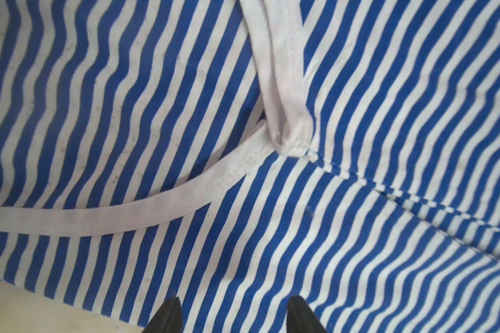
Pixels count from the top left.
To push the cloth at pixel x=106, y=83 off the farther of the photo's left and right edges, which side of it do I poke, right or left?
left
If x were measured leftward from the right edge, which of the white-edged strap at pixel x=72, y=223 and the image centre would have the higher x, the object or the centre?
the object
